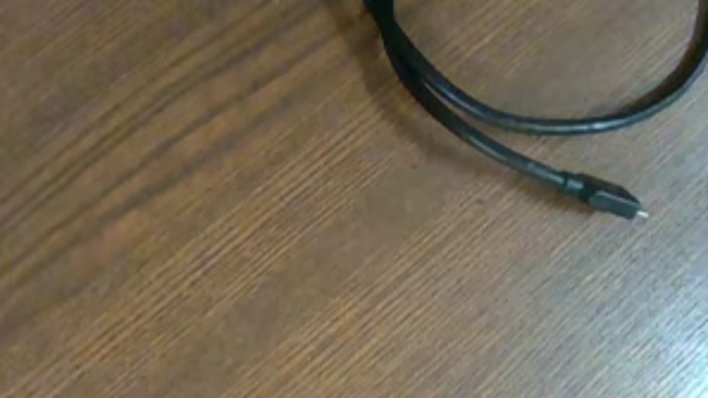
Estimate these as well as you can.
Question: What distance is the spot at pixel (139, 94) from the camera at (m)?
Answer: 0.26 m

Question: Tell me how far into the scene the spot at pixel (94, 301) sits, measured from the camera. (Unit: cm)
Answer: 25 cm

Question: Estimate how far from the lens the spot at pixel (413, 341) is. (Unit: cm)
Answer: 26 cm

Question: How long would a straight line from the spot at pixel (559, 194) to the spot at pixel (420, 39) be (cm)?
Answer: 7 cm

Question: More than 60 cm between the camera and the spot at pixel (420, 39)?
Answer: no

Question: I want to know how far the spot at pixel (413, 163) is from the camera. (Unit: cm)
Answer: 26 cm

